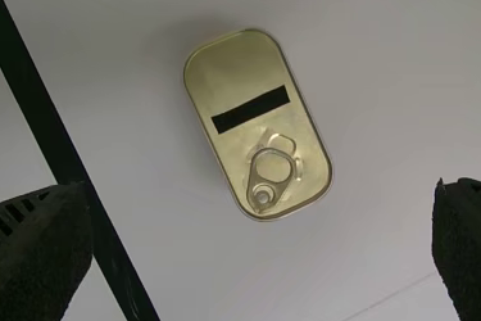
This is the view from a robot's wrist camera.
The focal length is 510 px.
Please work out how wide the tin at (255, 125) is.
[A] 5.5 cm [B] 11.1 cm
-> A
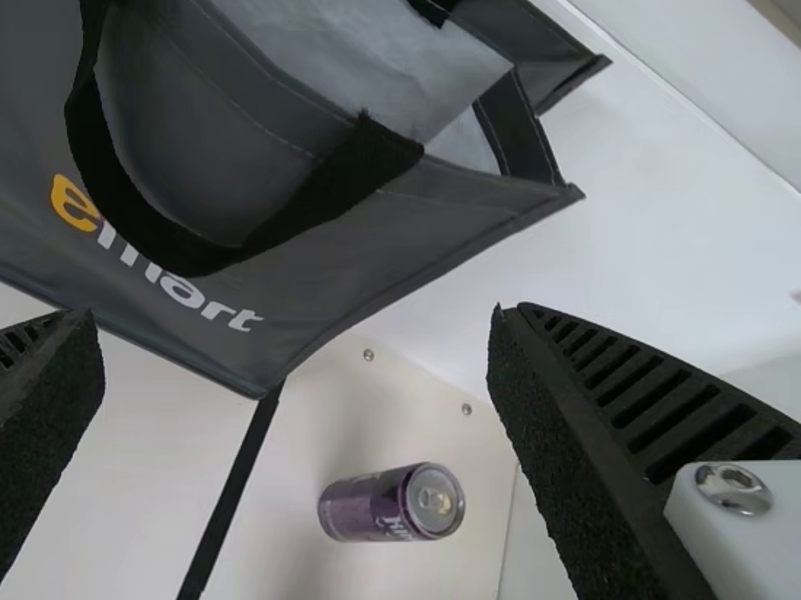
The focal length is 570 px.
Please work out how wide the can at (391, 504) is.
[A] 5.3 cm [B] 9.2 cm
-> A
